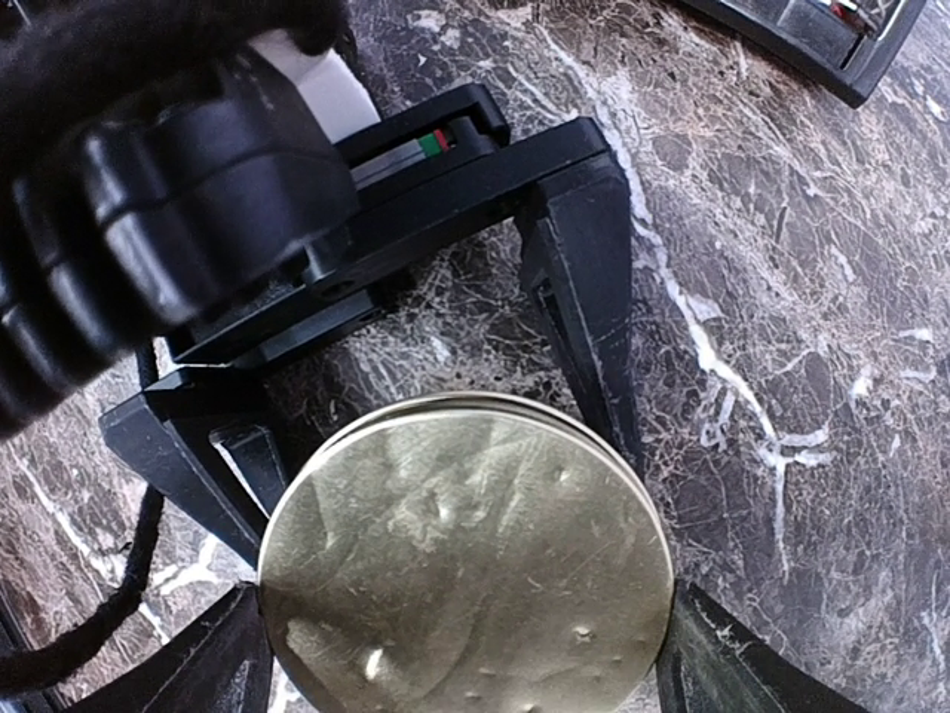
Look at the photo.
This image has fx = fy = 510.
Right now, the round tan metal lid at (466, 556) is 2 centimeters from the gripper tips.
